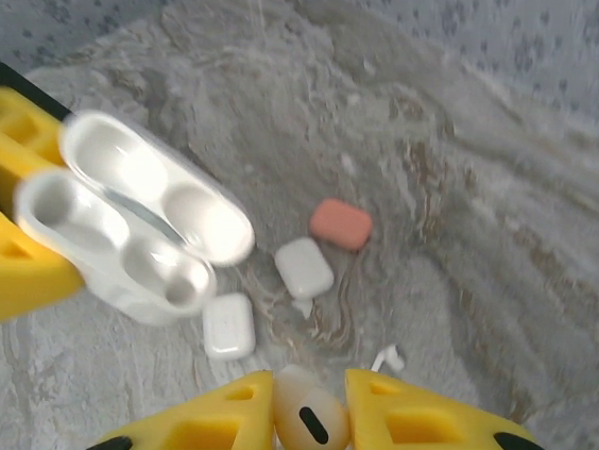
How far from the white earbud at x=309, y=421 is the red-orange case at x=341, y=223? 33.4 centimetres
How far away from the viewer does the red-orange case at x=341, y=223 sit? 41.2 centimetres
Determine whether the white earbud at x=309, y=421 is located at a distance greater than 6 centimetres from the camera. yes
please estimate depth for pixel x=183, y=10 66.6 centimetres
